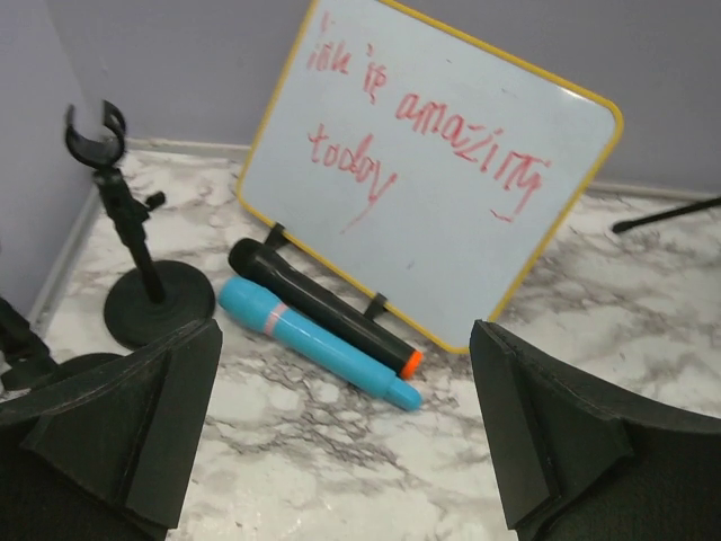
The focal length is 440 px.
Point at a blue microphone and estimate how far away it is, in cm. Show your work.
Position in the image: (317, 344)
Edge pixels: (222, 288), (418, 406)
Span in pixels = √((418 - 222)² + (406 - 288)²) = 229 px
True span ≈ 23.3 cm
Distance = focal length · true span / span in pixels = 440 · 23.3 / 229 = 44.8 cm
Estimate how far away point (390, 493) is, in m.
0.404
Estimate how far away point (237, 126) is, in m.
0.640
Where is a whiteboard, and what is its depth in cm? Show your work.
Position in the image: (439, 182)
Edge pixels: (331, 269), (484, 43)
Span in pixels = √((484 - 331)² + (269 - 43)²) = 273 px
True span ≈ 28.0 cm
Distance = focal length · true span / span in pixels = 440 · 28.0 / 273 = 45.1 cm
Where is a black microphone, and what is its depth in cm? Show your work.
Position in the image: (321, 308)
Edge pixels: (232, 247), (418, 364)
Span in pixels = √((418 - 232)² + (364 - 247)²) = 220 px
True span ≈ 23.8 cm
Distance = focal length · true span / span in pixels = 440 · 23.8 / 220 = 47.6 cm
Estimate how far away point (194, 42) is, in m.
0.541
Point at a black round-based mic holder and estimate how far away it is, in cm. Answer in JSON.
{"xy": [159, 298], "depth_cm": 46.0}
